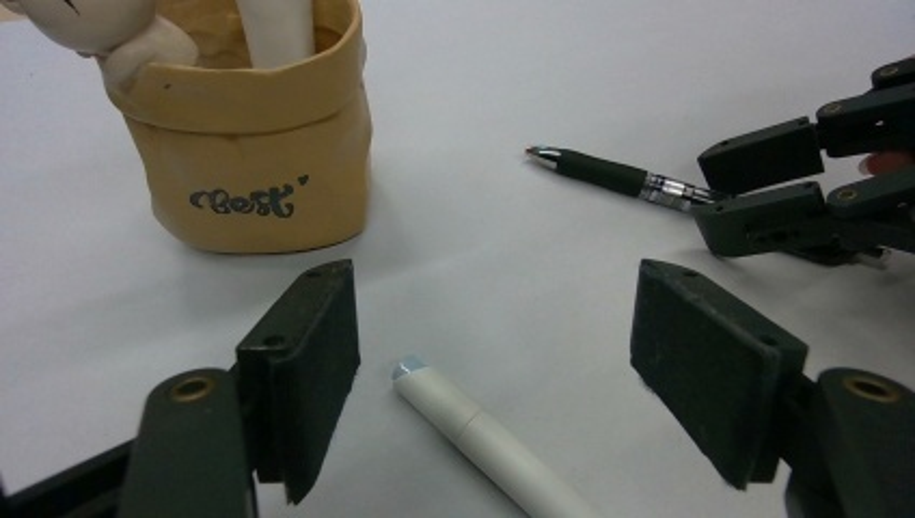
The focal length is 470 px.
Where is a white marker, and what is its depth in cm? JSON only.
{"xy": [486, 432], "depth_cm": 13.1}
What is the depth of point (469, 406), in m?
0.14
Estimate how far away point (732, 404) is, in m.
0.07
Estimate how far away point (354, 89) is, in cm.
14.8
